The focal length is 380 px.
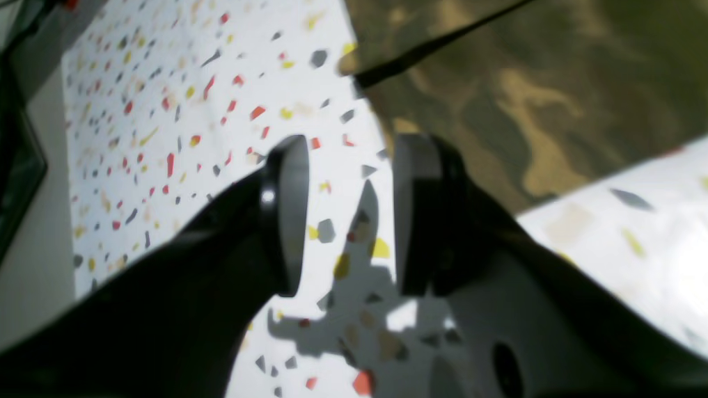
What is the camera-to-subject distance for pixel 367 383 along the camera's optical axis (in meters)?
0.19

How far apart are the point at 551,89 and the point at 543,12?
3.8 centimetres

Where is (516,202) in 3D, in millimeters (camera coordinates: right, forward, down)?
(73, 168, 1)

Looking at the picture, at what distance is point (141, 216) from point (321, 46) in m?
0.21

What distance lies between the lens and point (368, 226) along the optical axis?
0.673 ft

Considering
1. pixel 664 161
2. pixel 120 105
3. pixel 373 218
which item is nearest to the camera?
pixel 664 161

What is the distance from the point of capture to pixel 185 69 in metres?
0.34

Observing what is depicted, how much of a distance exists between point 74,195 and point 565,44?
0.46m

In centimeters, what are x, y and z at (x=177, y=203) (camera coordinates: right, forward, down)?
(-13.7, 29.8, 0.3)

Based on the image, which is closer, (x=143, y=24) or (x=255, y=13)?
(x=255, y=13)

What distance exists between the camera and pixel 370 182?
0.691ft

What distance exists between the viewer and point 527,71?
0.568ft

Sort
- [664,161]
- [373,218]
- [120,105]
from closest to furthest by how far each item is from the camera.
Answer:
[664,161]
[373,218]
[120,105]

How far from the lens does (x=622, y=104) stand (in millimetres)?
150

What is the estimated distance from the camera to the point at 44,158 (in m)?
0.47

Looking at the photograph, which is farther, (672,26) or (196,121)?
(196,121)

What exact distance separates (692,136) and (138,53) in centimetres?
46.2

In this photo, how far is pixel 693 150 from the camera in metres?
0.14

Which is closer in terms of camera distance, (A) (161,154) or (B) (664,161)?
(B) (664,161)

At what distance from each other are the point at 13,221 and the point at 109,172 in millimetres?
206

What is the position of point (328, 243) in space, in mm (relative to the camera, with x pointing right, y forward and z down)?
(-15, 216, 25)

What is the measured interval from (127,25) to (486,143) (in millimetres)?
447

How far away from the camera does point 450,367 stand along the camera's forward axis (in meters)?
0.17
